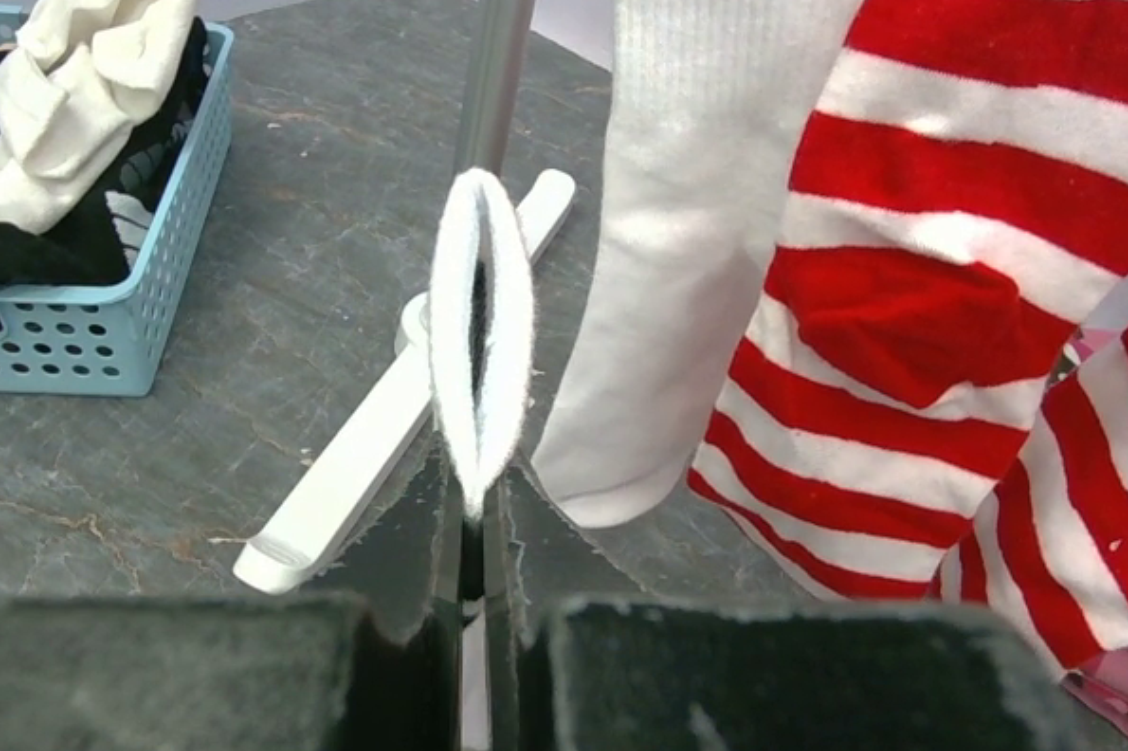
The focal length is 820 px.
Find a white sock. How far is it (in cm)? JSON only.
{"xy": [84, 74], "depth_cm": 43.8}
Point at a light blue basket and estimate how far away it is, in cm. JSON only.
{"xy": [78, 340], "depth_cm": 39.5}
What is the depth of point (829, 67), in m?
0.20
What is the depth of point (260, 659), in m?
0.03
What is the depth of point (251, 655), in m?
0.03
